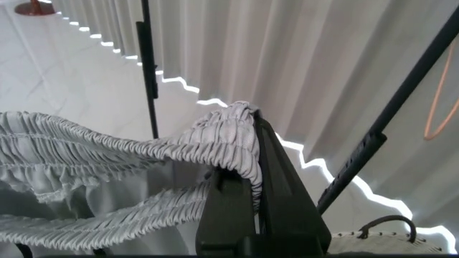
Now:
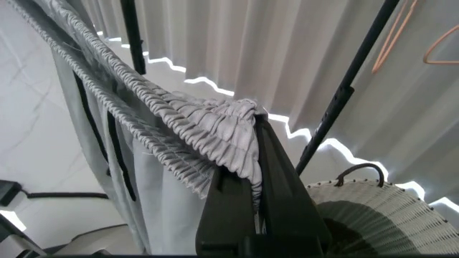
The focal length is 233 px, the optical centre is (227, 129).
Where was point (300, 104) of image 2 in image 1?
[316, 134]
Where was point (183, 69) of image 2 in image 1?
[197, 90]
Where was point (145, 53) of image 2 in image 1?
[159, 72]
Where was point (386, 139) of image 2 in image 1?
[410, 177]
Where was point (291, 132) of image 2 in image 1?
[305, 161]
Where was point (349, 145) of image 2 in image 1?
[369, 180]
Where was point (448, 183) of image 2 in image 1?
out of view
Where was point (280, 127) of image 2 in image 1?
[294, 155]
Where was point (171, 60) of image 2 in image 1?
[185, 80]
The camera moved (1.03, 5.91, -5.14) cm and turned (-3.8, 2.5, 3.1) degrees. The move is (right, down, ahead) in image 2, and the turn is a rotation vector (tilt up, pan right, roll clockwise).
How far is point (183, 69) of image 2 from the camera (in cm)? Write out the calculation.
In image 1: (197, 90)
Lens distortion: small
Corrected for the turn = (197, 90) rotated by (3.8, -2.5, -3.1) degrees = (184, 76)
Shift in y = 76 − 69 = 7 px, too small to triangulate
Depth by eye ≈ 176.7 cm
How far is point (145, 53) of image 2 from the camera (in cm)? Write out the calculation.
In image 1: (159, 72)
Lens distortion: small
Corrected for the turn = (159, 72) rotated by (3.8, -2.5, -3.1) degrees = (143, 59)
Shift in y = 59 − 53 = 6 px, too small to triangulate
Depth by eye ≈ 184.4 cm
